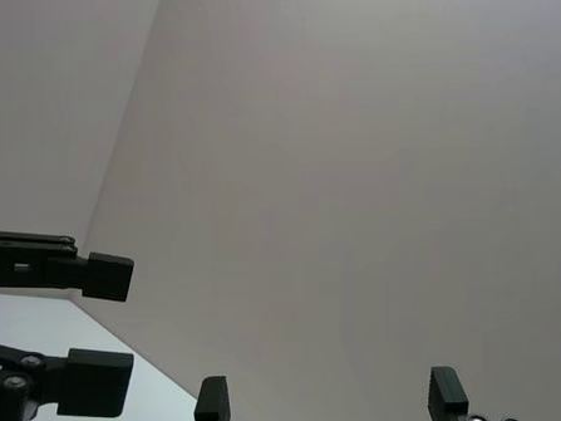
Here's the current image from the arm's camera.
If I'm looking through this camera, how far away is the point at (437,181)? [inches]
18.3 in

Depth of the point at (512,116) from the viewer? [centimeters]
42.8 cm

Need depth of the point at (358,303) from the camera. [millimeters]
494 mm

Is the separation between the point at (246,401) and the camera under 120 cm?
yes

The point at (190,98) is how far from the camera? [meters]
0.742 m

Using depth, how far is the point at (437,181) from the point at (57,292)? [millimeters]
644 mm

